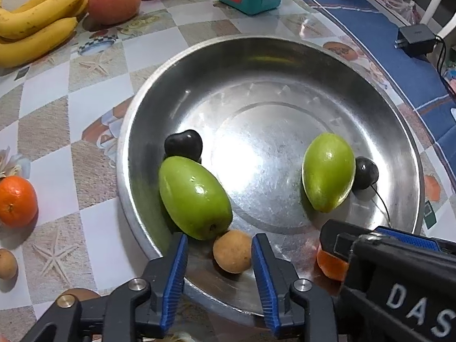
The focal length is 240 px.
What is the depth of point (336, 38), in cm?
25.6
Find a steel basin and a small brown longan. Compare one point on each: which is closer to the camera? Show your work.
Steel basin: pixel (405, 150), depth ~ 16.0 cm
Small brown longan: pixel (231, 255), depth ~ 13.3 cm
Depths: 13.3 < 16.0
Closer: small brown longan
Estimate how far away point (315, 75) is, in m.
0.206
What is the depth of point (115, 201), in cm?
16.4
